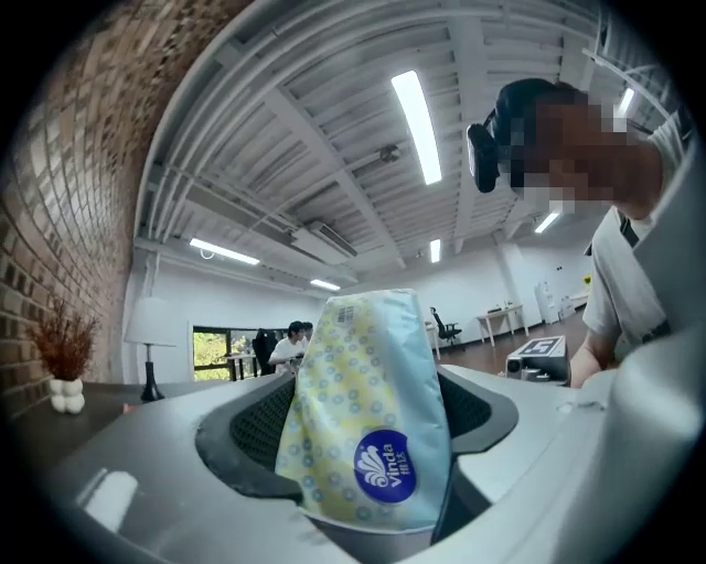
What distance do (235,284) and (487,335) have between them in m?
6.57

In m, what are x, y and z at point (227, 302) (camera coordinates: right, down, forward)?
(-3.061, 0.461, 3.397)

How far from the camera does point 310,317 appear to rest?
221.03 inches

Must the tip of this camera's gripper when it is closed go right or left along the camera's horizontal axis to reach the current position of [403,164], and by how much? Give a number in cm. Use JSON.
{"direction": "right", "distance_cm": 64.8}

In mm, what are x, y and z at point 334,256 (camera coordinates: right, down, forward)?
(-477, -619, 3733)

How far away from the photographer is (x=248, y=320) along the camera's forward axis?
3.78m

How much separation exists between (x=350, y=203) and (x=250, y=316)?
364.6 centimetres

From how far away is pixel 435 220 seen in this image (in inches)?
130.95

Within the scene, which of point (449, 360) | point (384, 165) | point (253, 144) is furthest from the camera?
point (449, 360)

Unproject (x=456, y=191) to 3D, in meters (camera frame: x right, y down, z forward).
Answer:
(1.790, -1.650, 2.483)

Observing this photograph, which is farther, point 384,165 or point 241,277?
point 241,277

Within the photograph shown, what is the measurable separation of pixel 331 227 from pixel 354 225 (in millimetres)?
461

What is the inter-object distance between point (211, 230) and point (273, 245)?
4.101 ft

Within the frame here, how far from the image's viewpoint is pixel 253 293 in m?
4.04

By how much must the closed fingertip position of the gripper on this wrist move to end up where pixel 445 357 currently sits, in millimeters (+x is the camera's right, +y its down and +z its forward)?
(2020, 1639, 3221)

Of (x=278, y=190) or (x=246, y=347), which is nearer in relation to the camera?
(x=278, y=190)

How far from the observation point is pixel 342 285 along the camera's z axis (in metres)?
5.56

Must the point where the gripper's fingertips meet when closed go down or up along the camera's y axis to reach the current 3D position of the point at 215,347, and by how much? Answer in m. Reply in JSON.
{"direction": "down", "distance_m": 1.398}

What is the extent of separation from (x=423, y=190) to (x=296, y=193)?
2035 millimetres

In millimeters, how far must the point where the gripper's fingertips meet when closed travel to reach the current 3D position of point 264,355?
2485

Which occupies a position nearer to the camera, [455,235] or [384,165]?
[384,165]

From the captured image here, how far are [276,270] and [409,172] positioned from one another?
388.5 centimetres

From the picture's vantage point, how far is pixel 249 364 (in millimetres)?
3337

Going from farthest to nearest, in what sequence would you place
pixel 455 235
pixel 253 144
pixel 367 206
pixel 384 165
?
pixel 455 235 > pixel 367 206 > pixel 384 165 > pixel 253 144

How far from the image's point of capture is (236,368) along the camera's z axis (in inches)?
119.76

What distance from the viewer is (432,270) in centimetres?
453.2

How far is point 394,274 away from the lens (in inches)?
196.86
